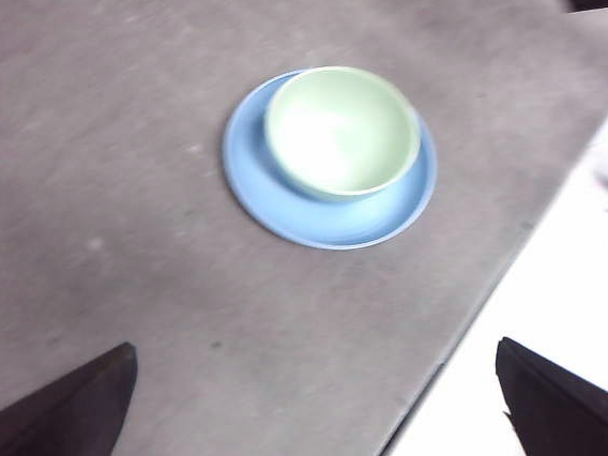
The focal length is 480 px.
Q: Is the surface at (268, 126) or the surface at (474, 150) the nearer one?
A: the surface at (268, 126)
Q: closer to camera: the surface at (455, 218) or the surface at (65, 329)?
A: the surface at (65, 329)
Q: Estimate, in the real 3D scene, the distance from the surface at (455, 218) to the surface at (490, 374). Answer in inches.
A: 5.9 inches
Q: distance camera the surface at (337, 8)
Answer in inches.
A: 22.8 inches
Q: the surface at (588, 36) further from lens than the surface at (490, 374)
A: yes
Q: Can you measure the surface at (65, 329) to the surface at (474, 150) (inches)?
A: 16.7 inches
